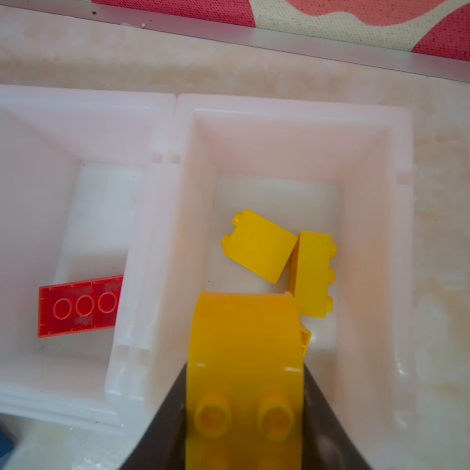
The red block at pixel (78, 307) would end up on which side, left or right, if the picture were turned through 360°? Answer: left
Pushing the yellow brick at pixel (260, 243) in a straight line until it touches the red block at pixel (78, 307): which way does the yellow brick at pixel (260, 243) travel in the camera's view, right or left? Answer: left
